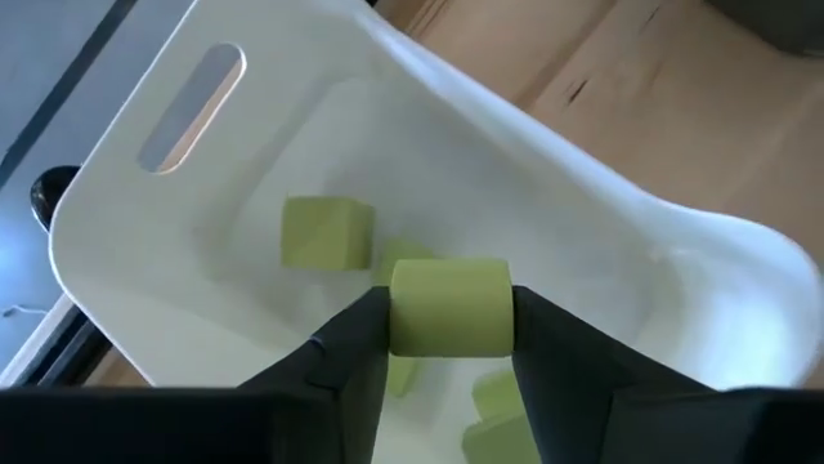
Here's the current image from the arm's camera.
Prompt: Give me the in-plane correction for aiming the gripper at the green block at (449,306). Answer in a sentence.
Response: The move is 0.1 in to the left and 0.3 in up.

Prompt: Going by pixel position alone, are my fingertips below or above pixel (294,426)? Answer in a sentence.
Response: The fingertips appear above pixel (294,426) in the camera image.

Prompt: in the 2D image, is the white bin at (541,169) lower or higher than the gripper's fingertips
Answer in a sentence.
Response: The white bin at (541,169) is higher in the 2D image.

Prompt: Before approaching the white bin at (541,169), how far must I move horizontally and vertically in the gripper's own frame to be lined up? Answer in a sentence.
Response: Move the gripper 1.6 in to the right and 0.9 in up.

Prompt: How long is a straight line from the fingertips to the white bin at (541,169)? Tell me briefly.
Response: Something like 3.5 in.

